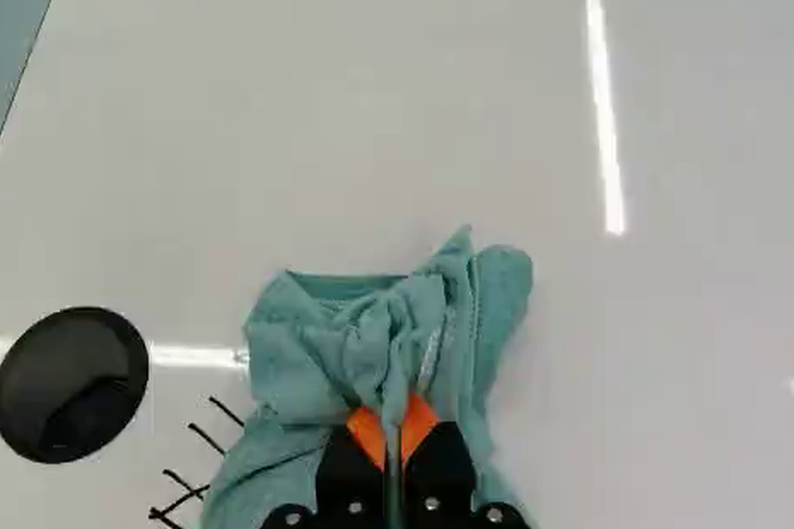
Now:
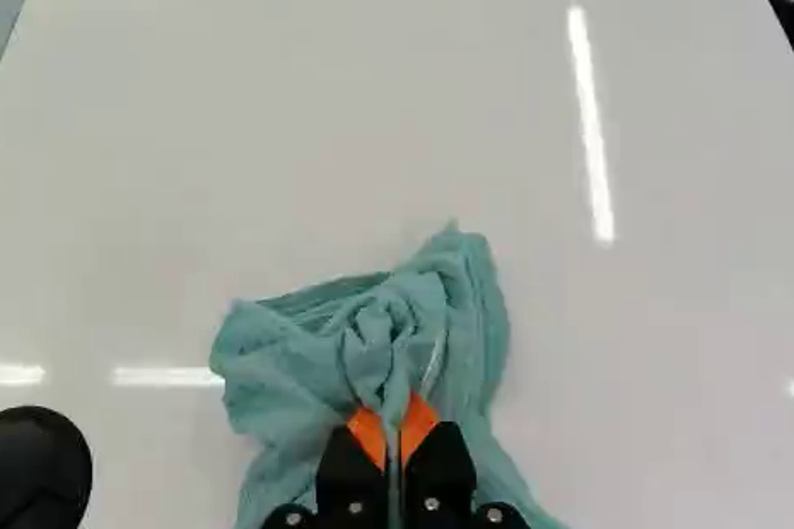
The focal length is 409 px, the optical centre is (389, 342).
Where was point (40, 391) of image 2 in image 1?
[98, 293]
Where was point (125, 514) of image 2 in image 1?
[180, 402]
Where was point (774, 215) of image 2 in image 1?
out of view
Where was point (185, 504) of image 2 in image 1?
[237, 394]
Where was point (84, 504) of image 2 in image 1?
[141, 393]
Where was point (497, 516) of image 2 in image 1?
on the gripper
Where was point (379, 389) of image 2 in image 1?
moved
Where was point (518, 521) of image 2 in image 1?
on the gripper
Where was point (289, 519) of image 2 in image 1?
on the gripper
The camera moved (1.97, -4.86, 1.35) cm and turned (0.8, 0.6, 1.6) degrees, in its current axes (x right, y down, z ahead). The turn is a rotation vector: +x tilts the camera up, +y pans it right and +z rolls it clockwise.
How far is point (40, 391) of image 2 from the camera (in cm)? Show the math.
In image 1: (98, 293)
Lens distortion: small
Corrected for the turn = (98, 293) rotated by (-0.8, -0.6, -1.6) degrees = (91, 307)
Disparity in y = 307 - 391 = -84 px
Pixels from centre = 307 - 342 = -35 px
Depth = (focal length * move down - pixels from centre * move ahead) / disparity = (409 * (-4.86) - (-35) * 1.35) / (-84) = (-1987.74 - (-47.25)) / (-84) = -1940.49 / (-84) = 23.1 cm
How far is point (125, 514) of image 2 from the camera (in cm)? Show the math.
In image 1: (180, 402)
Lens distortion: small
Corrected for the turn = (180, 402) rotated by (-0.8, -0.6, -1.6) degrees = (176, 414)
Disparity in y = 414 - 514 = -100 px
Pixels from centre = 414 - 342 = 72 px
Depth = (focal length * move down - pixels from centre * move ahead) / disparity = (409 * (-4.86) - 72 * 1.35) / (-100) = (-1987.74 - 97.2) / (-100) = -2084.94 / (-100) = 20.8 cm
